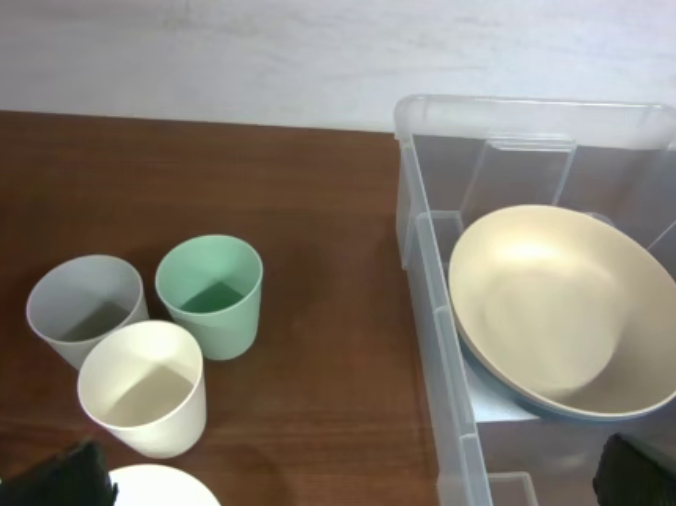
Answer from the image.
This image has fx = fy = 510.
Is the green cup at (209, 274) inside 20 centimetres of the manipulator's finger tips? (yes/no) No
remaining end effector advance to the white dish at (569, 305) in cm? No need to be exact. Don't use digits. Thirty-five centimetres
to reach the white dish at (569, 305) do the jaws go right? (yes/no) Yes
